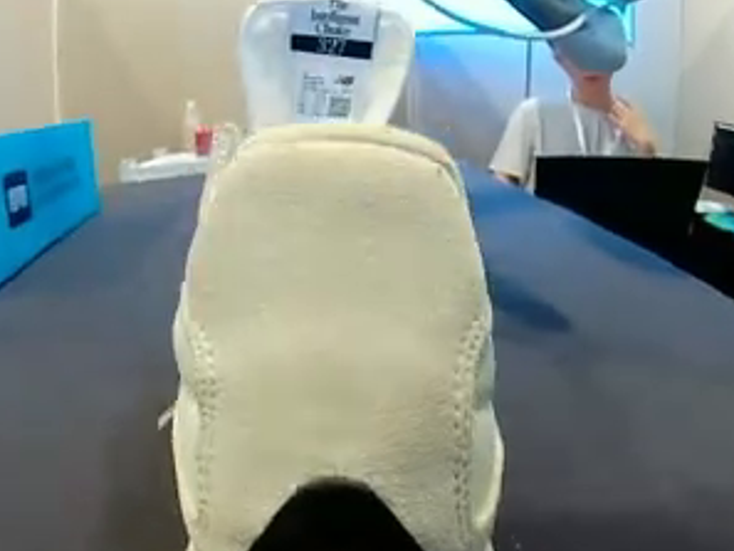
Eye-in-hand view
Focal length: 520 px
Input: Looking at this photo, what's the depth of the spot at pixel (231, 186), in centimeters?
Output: 7.2 centimeters
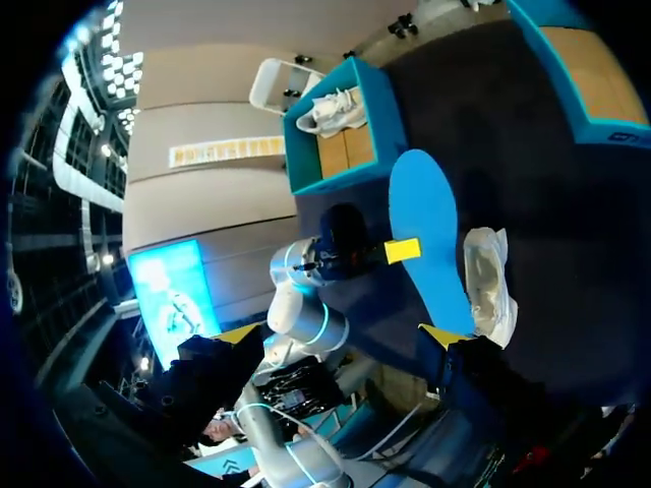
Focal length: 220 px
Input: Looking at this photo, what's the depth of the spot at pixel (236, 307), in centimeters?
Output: 185.2 centimeters
